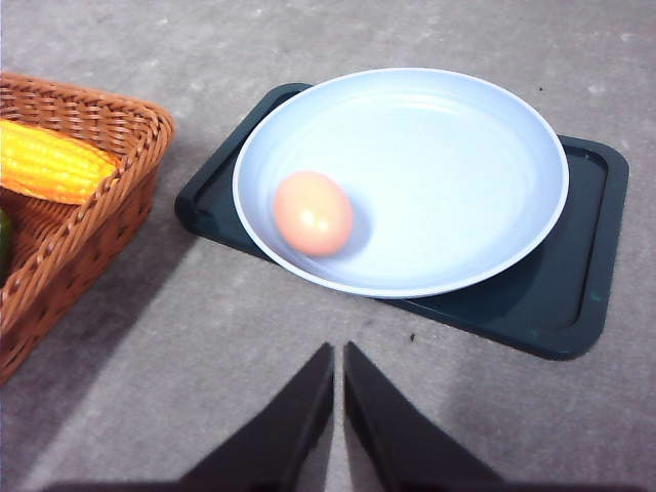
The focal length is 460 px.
1. If you faced the camera, which of your ears, left or right, would be farther from the black tray seen at (543, 306)?
right
2. Measuring x from the photo's centre, increasing to the right, is the black tray seen at (543, 306)'s horizontal error positive or negative?
positive
3. Moving the plate seen at (449, 169) which way, left or right, would make it less off-centre in the picture?
left
